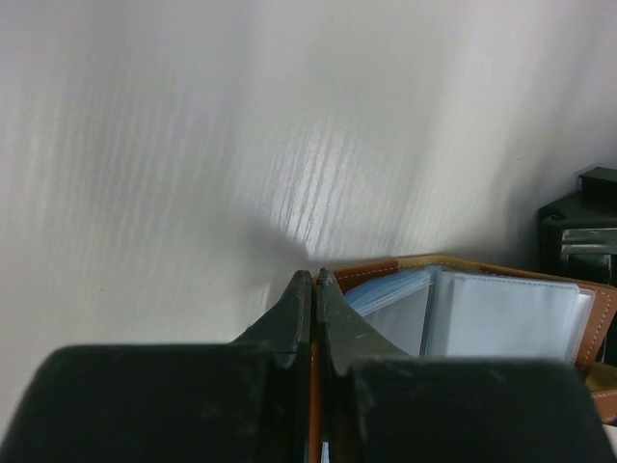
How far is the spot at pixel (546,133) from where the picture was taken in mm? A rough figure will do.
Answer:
Around 184 millimeters.
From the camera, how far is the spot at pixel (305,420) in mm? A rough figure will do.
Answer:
62 millimeters.
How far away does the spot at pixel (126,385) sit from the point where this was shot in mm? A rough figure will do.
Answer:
Its depth is about 32 millimeters.
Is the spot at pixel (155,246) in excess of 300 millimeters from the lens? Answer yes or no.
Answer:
no
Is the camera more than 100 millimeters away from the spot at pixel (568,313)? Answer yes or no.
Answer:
yes
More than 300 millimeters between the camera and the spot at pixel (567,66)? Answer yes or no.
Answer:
no
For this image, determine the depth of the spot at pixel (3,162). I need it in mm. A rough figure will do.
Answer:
109 millimeters from the camera.
